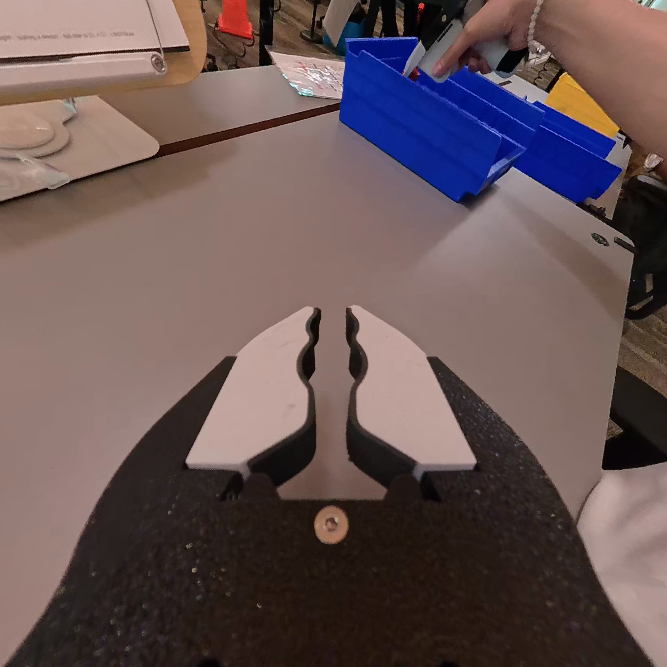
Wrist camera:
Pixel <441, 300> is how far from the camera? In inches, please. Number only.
13.0

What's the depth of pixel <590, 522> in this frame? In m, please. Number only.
0.225

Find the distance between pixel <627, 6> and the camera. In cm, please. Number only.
26.6

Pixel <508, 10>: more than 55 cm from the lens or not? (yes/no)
no

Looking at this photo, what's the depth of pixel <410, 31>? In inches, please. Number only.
115.3

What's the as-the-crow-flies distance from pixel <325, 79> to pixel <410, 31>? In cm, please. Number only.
362.0

